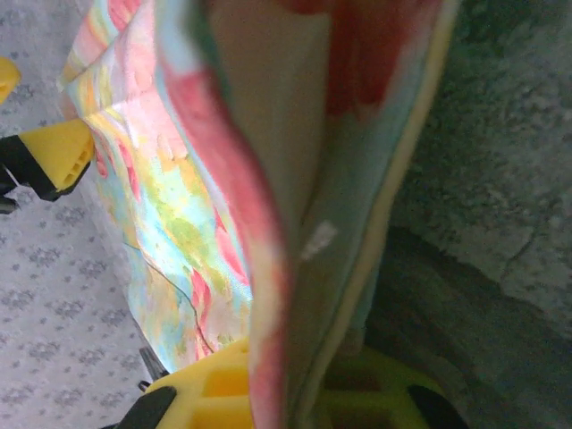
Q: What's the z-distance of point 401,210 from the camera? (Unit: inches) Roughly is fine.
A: Roughly 3 inches from the viewpoint.
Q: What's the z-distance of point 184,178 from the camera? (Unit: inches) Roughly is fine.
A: Roughly 5 inches from the viewpoint.
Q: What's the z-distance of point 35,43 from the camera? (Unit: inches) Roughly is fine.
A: Roughly 16 inches from the viewpoint.
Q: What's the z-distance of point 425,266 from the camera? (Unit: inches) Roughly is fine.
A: Roughly 3 inches from the viewpoint.
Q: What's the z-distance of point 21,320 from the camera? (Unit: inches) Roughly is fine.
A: Roughly 25 inches from the viewpoint.
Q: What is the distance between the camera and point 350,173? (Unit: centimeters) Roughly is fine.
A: 6 centimeters or so.
